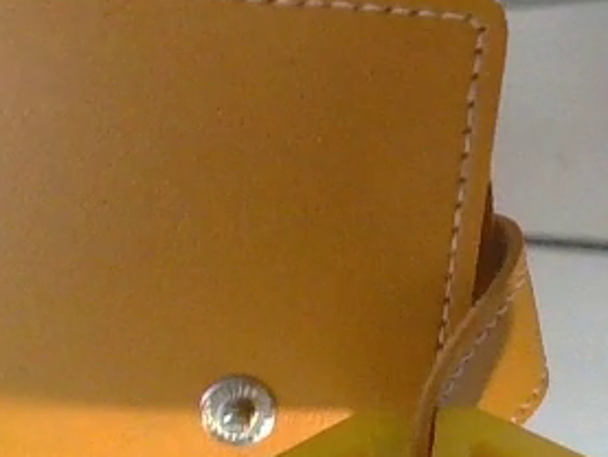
Q: So how far away from us is the silver snap at [231, 409] in this picture?
[A] 0.104 m
[B] 0.052 m
A: A
Q: Any idea how far the card holder at [141, 225] is from the silver snap at [231, 409]?
[A] 0.007 m
[B] 0.013 m
[C] 0.024 m
[D] 0.044 m
A: C
Q: Distance of the card holder at [141, 225] from the lens?
[A] 0.425 m
[B] 0.049 m
[C] 0.100 m
[D] 0.206 m
A: C
Q: I'm trying to figure out how much farther back the point at [521, 27] is than the point at [62, 190]. Any idea?
[A] 0.793 m
[B] 0.432 m
[C] 0.128 m
[D] 0.235 m
A: D
Q: what depth is the point at [468, 146] at
[A] 0.094 m
[B] 0.155 m
[C] 0.057 m
[D] 0.255 m
A: A
Q: the point at [117, 170] vs the point at [532, 209], which is further away
[A] the point at [117, 170]
[B] the point at [532, 209]
A: B
Q: Give the depth of the point at [310, 99] relative to the camera.
[A] 0.141 m
[B] 0.094 m
A: B
Q: Camera-to-point at [124, 357] range?
[A] 0.105 m
[B] 0.069 m
A: A
